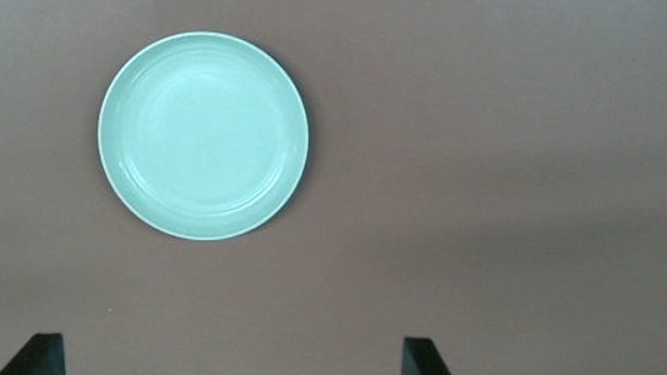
Question: Looking at the picture, what's the actual width of the green plate at column 202, row 123? Tell me briefly.
Answer: Approximately 19.8 cm.

Question: The green plate at column 202, row 123 — depth? Answer in a sentence.
Answer: The camera is 55.8 cm from the green plate at column 202, row 123.

